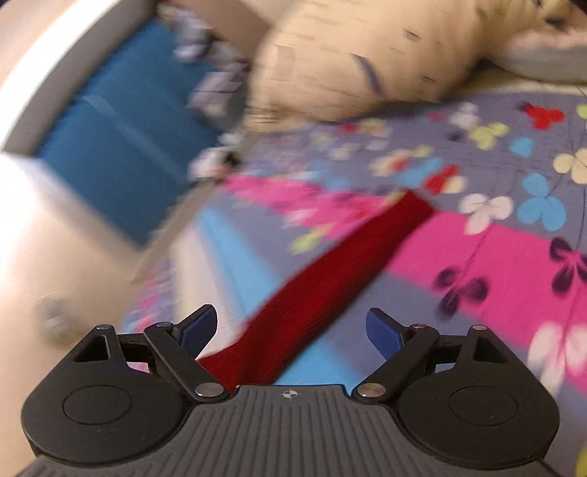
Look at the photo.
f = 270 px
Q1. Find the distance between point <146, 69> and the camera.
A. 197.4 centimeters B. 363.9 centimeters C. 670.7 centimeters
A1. A. 197.4 centimeters

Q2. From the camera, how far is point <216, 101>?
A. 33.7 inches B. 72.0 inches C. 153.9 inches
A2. B. 72.0 inches

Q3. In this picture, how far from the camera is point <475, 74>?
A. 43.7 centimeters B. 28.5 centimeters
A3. A. 43.7 centimeters

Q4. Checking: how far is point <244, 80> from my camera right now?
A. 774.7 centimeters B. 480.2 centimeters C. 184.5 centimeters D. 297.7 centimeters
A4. C. 184.5 centimeters

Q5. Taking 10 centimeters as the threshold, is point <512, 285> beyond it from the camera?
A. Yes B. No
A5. A. Yes

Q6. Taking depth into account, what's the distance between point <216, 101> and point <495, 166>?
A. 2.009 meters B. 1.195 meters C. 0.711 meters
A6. A. 2.009 meters

